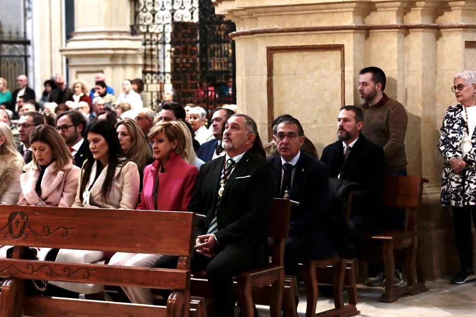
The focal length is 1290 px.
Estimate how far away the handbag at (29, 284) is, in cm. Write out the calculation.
Endpoints: (13, 246), (30, 295)
True size ≈ 31.5 cm
Size in pixels = sqrt((30 - 13)^2 + (295 - 246)^2) = 52 px
Depth = focal length * true size / size in pixels = 1290 * 31.5 / 52 = 781.4 cm
